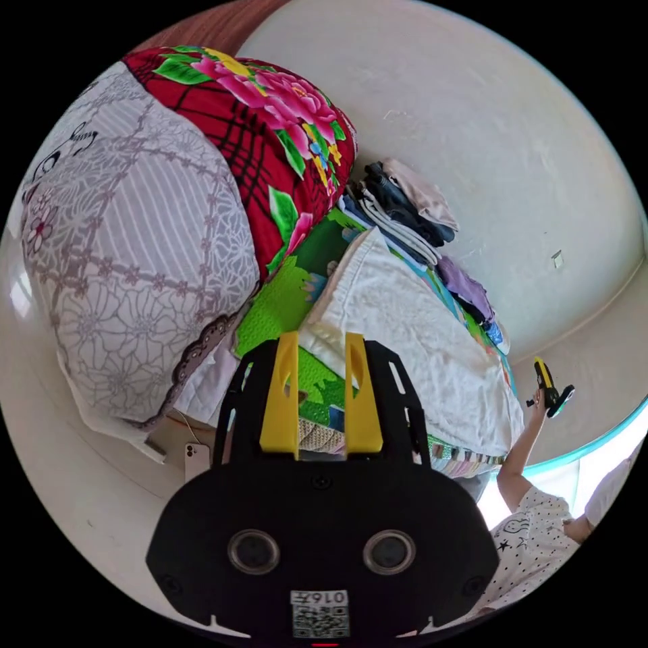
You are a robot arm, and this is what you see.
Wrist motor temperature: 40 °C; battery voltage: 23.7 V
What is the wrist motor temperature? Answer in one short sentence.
The wrist motor temperature is 40 °C.
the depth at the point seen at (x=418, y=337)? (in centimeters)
~37.7 centimetres
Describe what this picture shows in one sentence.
A black and yellow gripper is held over a bed with a white cloth, folded clothes and floral bedding, while a person at the right holds up another black and yellow device.
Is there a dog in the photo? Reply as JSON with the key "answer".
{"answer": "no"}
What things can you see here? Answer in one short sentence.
I can see a gripper, floral bedding, a white cloth, folded clothes, a green patterned mat, a phone and part of a person.
